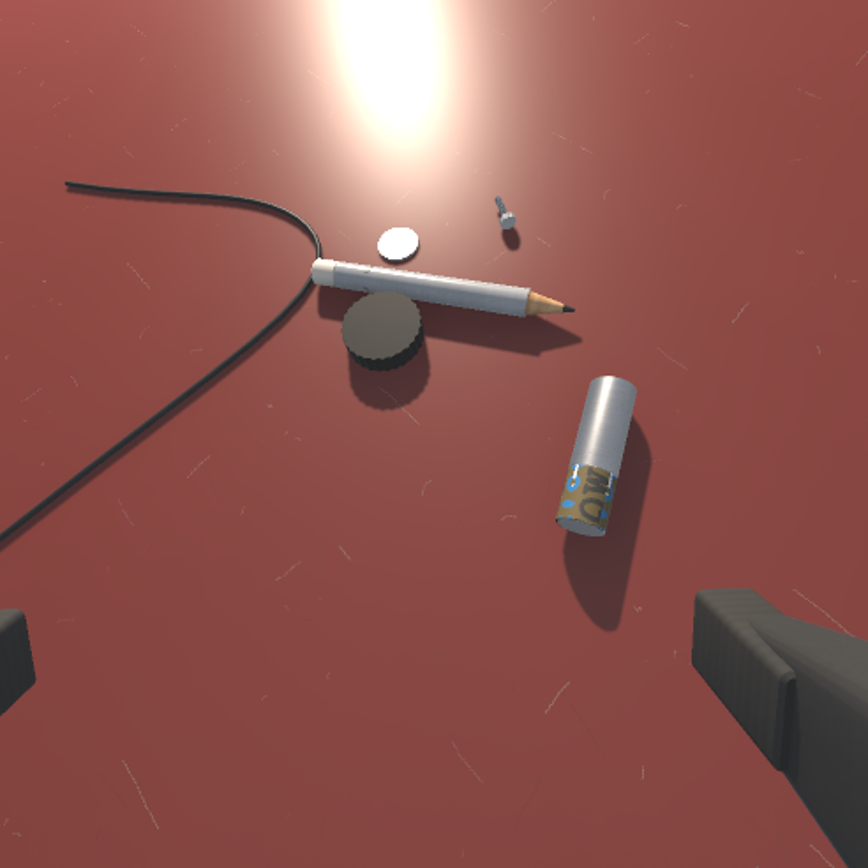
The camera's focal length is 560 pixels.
Prompt: Is the bolt within a radius of 40 centimetres around the gripper fingertips?
Response: yes

Prompt: Alignment to the surface at (20, 297), two components please: lateral and vertical. [centimetres] Round it. Don't use digits.
Response: twenty-six centimetres left, then six centimetres up

Prompt: In the direction the gripper is pointing, how far off is the battery (centimetres)? Round it. Don't use digits.
Response: sixteen centimetres

Prompt: left or right to line up w/ the battery?
Response: right

Prompt: lateral offset of the marker from the gripper fingers (centimetres)? Round it. Don't use digits.
Response: two centimetres right

Prompt: Find which of the cap at (383, 330) and the coin at (397, 244) is closer to the robot's fingertips.
Response: the cap

Prompt: How far is it, along the gripper's heading, from the fingertips to the marker (centimetres)? Round it. Don't use digits.
Response: twenty-four centimetres

